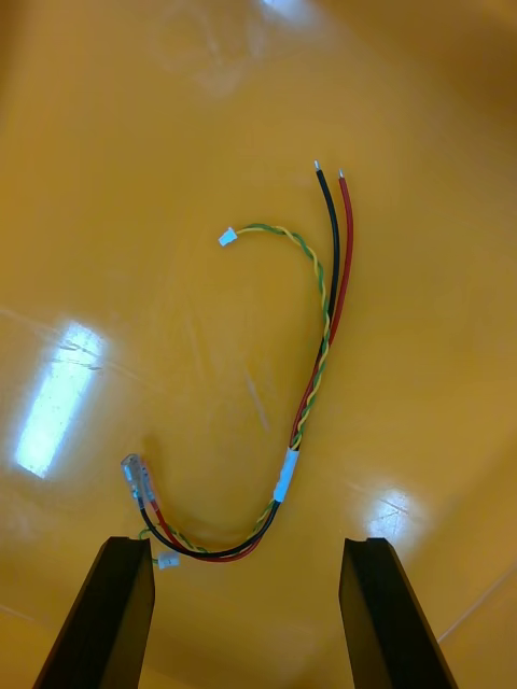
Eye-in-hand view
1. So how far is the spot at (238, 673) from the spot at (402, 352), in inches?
7 in
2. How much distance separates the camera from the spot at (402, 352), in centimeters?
15 cm
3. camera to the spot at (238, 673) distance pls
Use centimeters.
21 cm
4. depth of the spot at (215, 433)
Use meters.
0.17 m
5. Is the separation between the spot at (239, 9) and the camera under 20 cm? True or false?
True
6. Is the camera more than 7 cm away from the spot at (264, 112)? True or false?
True
